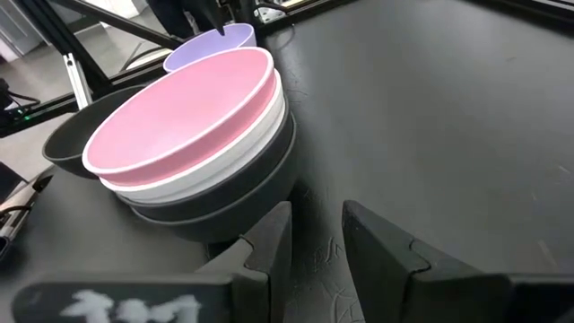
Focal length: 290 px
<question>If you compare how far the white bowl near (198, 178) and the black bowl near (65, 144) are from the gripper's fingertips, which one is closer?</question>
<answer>white bowl</answer>
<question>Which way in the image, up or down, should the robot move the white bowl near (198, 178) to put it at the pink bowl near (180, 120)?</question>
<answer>up</answer>
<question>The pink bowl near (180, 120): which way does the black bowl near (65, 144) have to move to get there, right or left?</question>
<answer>right</answer>
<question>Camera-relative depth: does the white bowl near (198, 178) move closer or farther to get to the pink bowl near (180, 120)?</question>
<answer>farther</answer>
